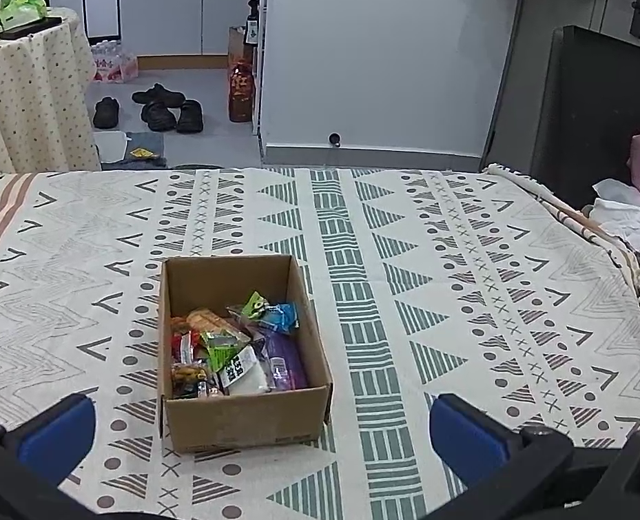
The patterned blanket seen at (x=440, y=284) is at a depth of 72.1 centimeters.
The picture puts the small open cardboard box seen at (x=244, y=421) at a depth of 43.7 centimeters.
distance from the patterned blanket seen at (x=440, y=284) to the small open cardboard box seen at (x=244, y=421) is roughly 38.7 centimeters
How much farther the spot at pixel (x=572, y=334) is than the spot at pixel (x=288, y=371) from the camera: 15.4 centimeters.
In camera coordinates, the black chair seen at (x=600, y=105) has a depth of 92.6 centimeters.
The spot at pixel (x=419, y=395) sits 55.4 centimeters from the camera.
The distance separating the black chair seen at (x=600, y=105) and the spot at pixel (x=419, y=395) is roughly 77.1 centimeters.
